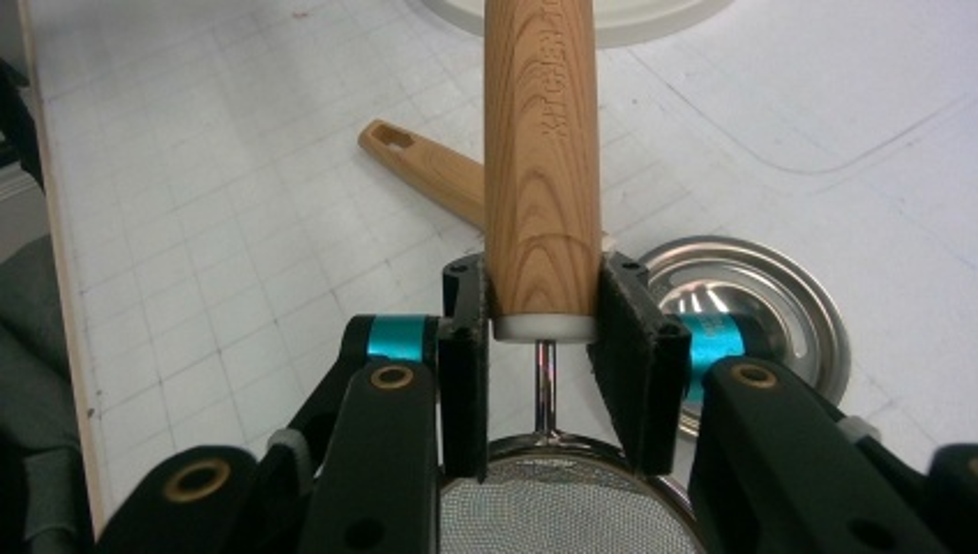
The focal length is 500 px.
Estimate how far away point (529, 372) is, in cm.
17.2
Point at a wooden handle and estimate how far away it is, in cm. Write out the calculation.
Pixel: (432, 167)
Edge pixels: (417, 188), (442, 146)
Apparent span = sqrt((442 - 417)**2 + (188 - 146)**2) = 49 px
Physical span ~ 2.0 cm
Depth = focal length * physical span / apparent span = 500 * 2.0 / 49 = 20.4 cm
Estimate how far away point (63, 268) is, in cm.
21.8
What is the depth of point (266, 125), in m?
0.244
